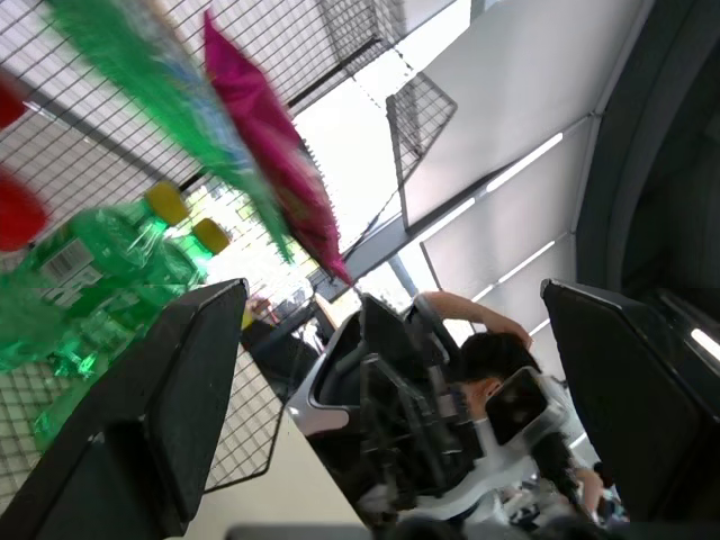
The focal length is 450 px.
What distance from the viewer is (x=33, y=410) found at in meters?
0.29

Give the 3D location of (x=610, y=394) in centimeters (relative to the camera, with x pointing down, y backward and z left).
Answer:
(2.2, -7.8, -4.5)

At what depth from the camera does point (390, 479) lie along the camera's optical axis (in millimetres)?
249

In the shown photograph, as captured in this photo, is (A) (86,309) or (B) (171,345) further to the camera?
(A) (86,309)

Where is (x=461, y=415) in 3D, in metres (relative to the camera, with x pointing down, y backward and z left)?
(0.079, -0.242, -0.056)

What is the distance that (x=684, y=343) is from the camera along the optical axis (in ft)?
0.23

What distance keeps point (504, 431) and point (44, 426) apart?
0.938ft

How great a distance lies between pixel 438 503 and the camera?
24.8 cm

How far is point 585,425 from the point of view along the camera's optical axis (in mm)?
87

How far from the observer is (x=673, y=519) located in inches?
2.54

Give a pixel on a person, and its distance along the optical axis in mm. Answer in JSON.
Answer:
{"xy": [484, 359], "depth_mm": 274}

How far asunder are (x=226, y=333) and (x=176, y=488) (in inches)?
1.27

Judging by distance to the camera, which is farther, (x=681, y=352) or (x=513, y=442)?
(x=513, y=442)

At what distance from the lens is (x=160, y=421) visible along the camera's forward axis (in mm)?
61

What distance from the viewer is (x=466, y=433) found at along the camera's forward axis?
0.24m
